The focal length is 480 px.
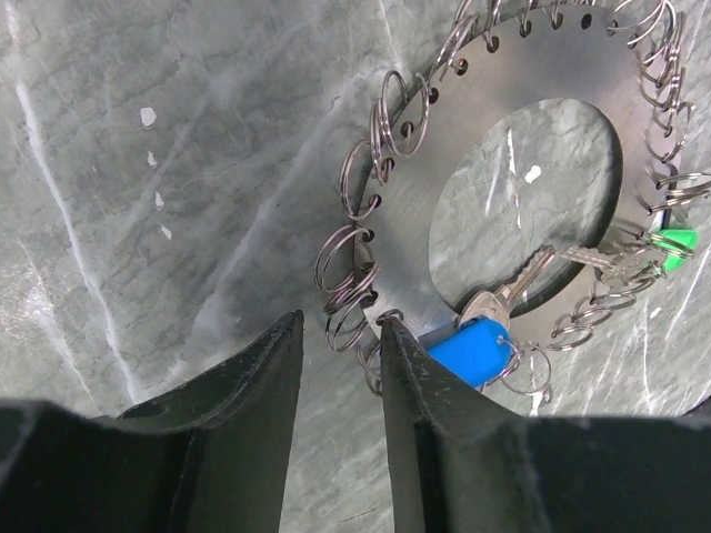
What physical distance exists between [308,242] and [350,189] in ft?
0.067

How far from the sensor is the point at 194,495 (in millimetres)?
55

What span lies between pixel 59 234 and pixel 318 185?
6.7cm

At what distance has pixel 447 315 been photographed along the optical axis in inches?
7.13

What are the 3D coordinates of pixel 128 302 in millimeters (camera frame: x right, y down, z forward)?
(-62, 10, 130)

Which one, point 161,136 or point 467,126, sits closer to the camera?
point 161,136

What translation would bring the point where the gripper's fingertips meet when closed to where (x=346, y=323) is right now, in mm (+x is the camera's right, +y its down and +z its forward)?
(1, 1, 16)

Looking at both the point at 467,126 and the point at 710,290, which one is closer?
the point at 467,126

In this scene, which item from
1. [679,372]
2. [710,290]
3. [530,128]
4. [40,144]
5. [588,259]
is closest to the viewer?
[40,144]

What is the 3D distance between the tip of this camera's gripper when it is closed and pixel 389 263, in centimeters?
2.7

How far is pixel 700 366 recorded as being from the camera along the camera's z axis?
31.8 centimetres

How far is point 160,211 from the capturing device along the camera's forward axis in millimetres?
123

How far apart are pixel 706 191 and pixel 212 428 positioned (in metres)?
0.222

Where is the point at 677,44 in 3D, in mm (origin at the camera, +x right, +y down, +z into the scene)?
(117, -81, 172)

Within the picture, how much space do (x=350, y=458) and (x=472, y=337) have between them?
74 millimetres

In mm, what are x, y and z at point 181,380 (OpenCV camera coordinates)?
(-54, 35, 148)

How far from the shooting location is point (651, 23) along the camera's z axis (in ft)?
0.531

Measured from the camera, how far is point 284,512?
0.198 meters

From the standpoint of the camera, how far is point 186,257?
131 mm

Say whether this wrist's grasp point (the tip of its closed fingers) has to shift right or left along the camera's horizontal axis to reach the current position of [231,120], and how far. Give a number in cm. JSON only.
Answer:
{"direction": "left", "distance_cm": 2.6}

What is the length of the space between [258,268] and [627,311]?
0.649 feet

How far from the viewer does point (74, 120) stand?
0.106 metres

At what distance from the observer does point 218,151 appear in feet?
0.402

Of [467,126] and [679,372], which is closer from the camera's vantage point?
[467,126]

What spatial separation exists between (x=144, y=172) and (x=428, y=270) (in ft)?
0.311

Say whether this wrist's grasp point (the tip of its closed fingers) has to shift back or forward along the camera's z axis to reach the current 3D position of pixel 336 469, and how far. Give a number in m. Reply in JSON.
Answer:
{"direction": "forward", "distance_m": 0.050}

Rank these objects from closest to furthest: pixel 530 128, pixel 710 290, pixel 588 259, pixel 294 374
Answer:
1. pixel 294 374
2. pixel 530 128
3. pixel 588 259
4. pixel 710 290
